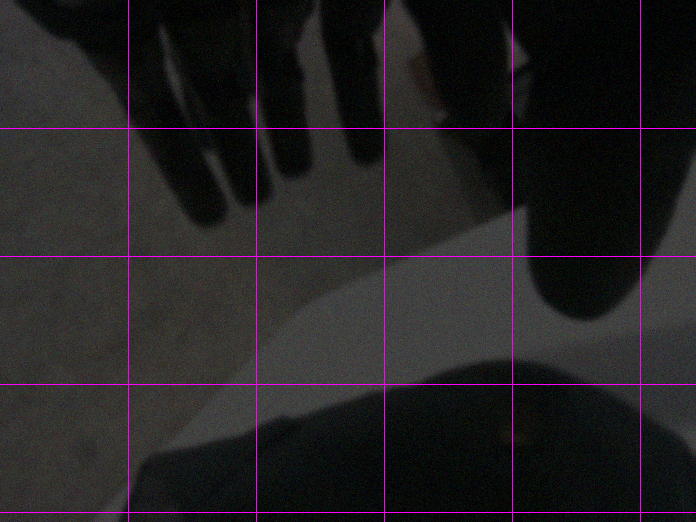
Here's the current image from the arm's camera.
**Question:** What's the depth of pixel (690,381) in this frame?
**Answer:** roughly 8.5 in

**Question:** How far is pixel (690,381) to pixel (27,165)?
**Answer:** roughly 31.2 in

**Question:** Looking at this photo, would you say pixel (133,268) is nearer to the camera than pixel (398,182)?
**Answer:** yes

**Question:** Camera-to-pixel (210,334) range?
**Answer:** roughly 29.5 in

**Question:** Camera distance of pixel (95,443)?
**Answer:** roughly 23.1 in

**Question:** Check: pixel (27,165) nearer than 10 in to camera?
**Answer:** no

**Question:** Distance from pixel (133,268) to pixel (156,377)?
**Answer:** roughly 6.9 in

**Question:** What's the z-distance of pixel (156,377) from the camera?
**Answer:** roughly 26.3 in

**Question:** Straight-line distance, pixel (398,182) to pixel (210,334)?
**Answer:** roughly 29.7 in

